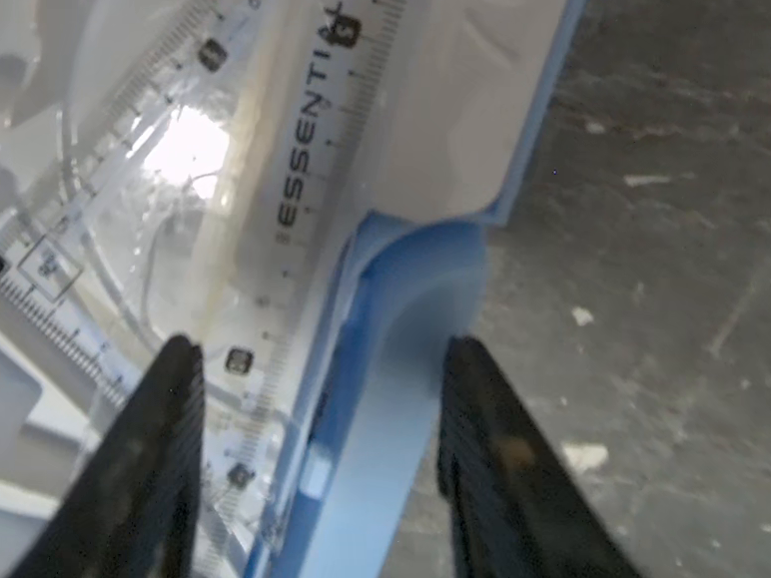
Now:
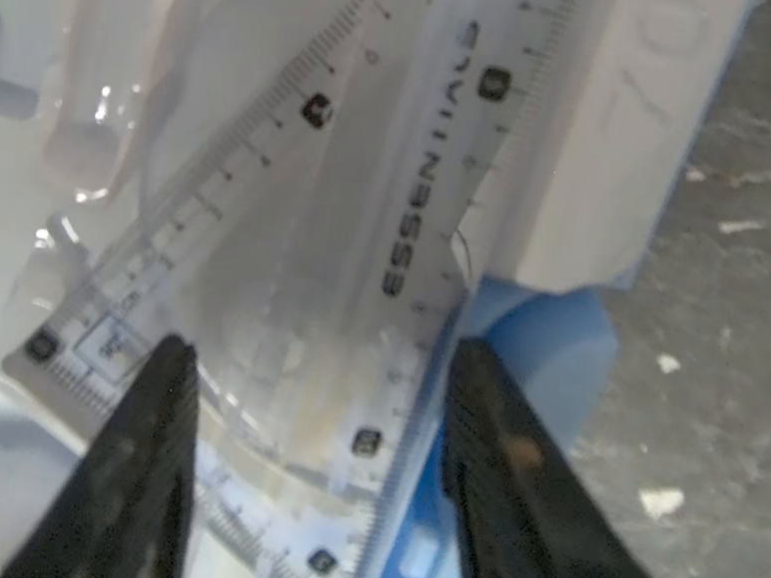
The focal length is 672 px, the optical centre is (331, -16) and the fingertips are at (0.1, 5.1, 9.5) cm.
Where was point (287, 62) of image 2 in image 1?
[181, 9]
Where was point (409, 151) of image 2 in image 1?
[293, 91]
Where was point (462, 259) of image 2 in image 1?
[342, 192]
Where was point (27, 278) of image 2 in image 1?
out of view
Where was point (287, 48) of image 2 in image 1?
out of view
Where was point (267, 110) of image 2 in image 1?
[167, 53]
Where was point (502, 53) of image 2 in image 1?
[358, 2]
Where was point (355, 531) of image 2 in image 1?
[268, 449]
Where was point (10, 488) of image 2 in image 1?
out of view
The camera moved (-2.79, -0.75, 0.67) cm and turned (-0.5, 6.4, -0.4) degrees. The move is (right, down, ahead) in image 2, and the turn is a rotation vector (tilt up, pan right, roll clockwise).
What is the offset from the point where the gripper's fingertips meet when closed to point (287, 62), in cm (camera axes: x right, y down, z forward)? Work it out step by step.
Match in image 1: (181, 9)
Lens distortion: small
Corrected for the turn = (181, 9) rotated by (0.5, -6.4, 0.4) degrees = (100, 2)
Parallax in x = 100 − 287 = -187 px
Pixels from centre = 100 − 331 = -231 px
Depth = (focal length × move right − pixels from centre × move ahead) / parallax = (672 × (-2.79) − (-231) × 0.67) / (-187) = (-1874.88 − (-154.77)) / (-187) = -1720.11 / (-187) = 9.2 cm
Right of the camera = (x − centre x) × depth / focal length = (287 − 331) × 9.2 / 672 = -0.6 cm
Down from the camera = (y − centre y) × depth / focal length = (62 − (-16)) × 9.2 / 672 = 1.1 cm
Offset = (right, down, depth) − fingertips = (-0.6, 1.1, 9.2) − (0.1, 5.1, 9.5) = (-0.7, -4.0, -0.3) cm
Between the fingers? no
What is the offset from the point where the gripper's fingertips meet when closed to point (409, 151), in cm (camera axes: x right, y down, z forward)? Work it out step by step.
Match in image 1: (293, 91)
Lens distortion: small
Corrected for the turn = (293, 91) rotated by (0.5, -6.4, 0.4) degrees = (216, 86)
Parallax in x = 216 − 409 = -193 px
Pixels from centre = 216 − 331 = -115 px
Depth = (focal length × move right − pixels from centre × move ahead) / parallax = (672 × (-2.79) − (-115) × 0.67) / (-193) = (-1874.88 − (-77.05)) / (-193) = -1797.83 / (-193) = 9.3 cm
Right of the camera ≈ 1.1 cm
Down from the camera ≈ 2.1 cm
Offset = (right, down, depth) − fingertips = (1.1, 2.1, 9.3) − (0.1, 5.1, 9.5) = (1.0, -3.0, -0.2) cm
Between the fingers? no
